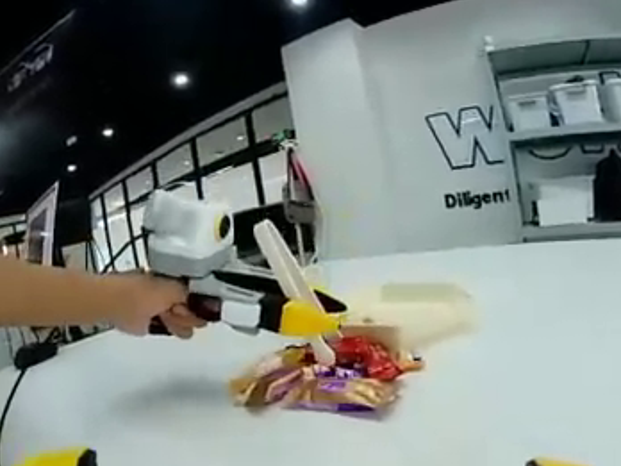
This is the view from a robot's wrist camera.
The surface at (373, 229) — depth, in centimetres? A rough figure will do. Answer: The surface at (373, 229) sits about 274 centimetres away.
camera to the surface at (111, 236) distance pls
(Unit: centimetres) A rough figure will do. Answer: It's roughly 535 centimetres from the lens.
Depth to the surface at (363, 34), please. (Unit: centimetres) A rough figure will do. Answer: The surface at (363, 34) sits about 281 centimetres away.
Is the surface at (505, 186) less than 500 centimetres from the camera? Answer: yes
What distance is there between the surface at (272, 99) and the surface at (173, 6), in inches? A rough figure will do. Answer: Roughly 64 inches.
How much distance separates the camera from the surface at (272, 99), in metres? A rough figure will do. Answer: Approximately 3.85 metres.
